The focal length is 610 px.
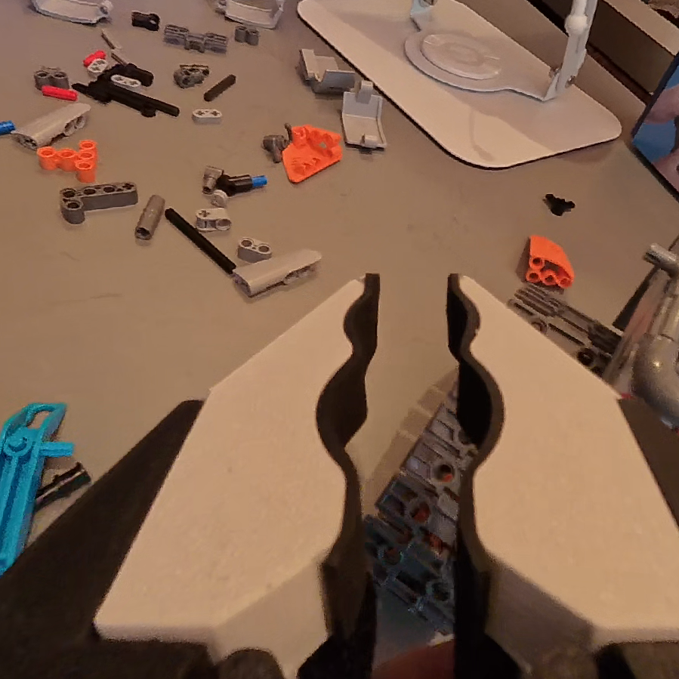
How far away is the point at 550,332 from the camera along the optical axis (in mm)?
169

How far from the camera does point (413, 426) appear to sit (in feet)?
0.772

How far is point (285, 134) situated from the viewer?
0.355 metres

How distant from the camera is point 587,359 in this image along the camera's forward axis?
16.6 centimetres

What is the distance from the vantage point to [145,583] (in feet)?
0.231

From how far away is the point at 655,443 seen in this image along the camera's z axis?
3.18 inches

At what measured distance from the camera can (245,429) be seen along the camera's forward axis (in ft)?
0.297
